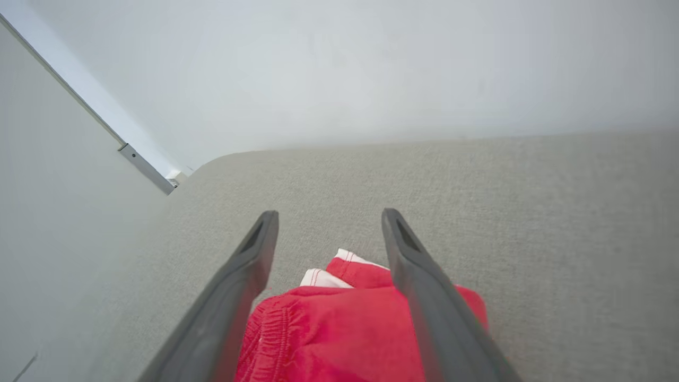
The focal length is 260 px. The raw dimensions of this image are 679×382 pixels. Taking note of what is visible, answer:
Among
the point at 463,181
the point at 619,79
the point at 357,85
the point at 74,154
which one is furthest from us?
the point at 74,154

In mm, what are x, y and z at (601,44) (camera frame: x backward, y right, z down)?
(-309, 327, -210)

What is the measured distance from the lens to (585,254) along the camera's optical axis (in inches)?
6.78

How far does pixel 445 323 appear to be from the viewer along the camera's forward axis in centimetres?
6.4

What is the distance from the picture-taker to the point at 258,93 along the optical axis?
23.23 inches

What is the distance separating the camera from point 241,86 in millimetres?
598

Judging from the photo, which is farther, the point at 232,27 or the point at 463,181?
the point at 232,27

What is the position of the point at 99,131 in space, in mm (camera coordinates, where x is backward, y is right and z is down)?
(-915, -898, -291)

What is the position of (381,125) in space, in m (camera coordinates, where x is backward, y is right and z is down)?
(-0.522, 0.078, -0.171)

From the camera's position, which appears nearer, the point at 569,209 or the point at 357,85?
the point at 569,209

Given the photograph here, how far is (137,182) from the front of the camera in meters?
1.05

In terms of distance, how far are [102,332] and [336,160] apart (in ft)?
1.40

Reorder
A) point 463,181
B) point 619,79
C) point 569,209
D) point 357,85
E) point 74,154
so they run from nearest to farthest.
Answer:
point 569,209
point 463,181
point 619,79
point 357,85
point 74,154

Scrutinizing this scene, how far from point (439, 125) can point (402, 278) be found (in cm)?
45.5

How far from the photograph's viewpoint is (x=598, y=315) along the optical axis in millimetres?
147

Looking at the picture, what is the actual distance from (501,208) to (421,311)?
19.6 centimetres

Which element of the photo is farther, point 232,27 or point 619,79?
point 232,27

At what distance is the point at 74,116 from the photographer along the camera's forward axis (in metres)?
0.83

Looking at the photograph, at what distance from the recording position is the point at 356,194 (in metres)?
0.32

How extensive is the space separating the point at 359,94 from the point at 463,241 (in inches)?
14.86

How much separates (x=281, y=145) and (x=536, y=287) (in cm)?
62.9

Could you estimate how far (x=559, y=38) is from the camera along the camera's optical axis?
0.32 meters

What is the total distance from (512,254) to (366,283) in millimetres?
112
